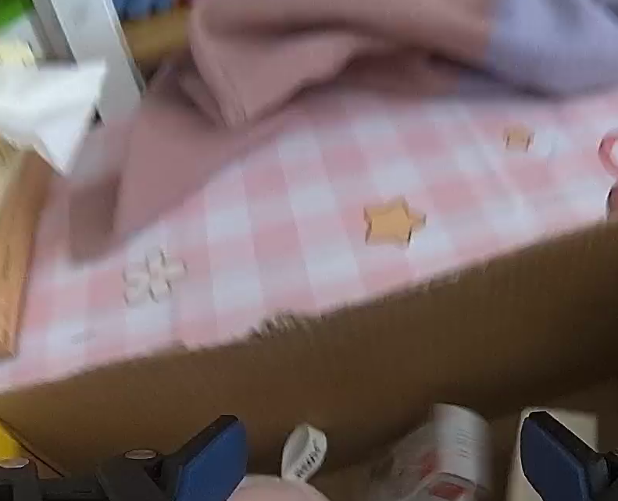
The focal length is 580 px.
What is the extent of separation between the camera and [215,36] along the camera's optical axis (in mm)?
360

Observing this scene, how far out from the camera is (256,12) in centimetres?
36.1

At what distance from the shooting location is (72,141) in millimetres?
273

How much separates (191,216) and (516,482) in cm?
24.8

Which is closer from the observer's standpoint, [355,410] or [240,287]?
[355,410]

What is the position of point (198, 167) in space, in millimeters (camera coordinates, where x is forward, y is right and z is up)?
(358, -69, 52)

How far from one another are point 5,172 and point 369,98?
24.9 cm

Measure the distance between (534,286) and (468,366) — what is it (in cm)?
4.0

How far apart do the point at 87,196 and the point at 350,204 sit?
0.182m

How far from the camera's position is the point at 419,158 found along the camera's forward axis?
0.356m

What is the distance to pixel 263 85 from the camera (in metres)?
0.346

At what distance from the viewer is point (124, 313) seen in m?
0.315

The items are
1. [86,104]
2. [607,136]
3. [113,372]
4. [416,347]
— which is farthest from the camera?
[607,136]

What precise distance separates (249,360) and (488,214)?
201 millimetres

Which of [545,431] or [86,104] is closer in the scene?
[545,431]

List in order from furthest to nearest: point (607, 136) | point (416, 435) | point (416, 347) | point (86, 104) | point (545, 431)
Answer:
point (607, 136), point (86, 104), point (416, 435), point (416, 347), point (545, 431)

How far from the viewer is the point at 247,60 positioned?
1.146 feet

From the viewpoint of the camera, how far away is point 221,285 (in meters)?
0.315

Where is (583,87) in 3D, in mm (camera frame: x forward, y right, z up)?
(366, 189, 118)

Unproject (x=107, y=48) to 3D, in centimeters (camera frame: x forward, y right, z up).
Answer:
(40.9, -15.7, 15.4)

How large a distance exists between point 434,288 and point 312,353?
0.039 m

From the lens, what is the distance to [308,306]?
297mm

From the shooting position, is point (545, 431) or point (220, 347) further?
point (220, 347)
